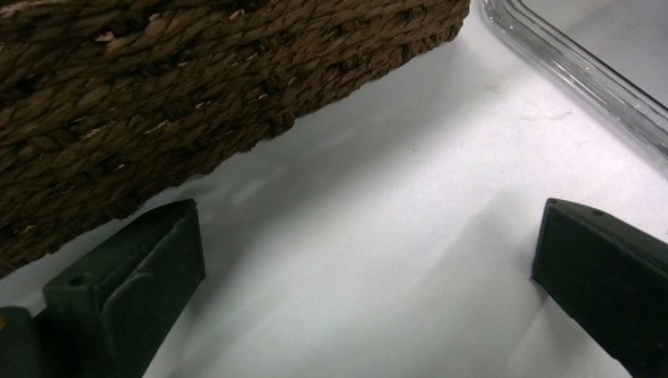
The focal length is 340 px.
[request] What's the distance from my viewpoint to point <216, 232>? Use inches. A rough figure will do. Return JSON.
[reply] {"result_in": 4}
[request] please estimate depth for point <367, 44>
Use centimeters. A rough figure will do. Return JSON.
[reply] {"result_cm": 10}
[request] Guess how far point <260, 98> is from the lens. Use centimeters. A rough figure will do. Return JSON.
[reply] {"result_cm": 10}
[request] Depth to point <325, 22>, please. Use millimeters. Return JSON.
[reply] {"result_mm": 91}
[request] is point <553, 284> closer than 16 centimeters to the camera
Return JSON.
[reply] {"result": true}
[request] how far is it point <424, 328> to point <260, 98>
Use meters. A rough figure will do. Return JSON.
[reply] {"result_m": 0.08}
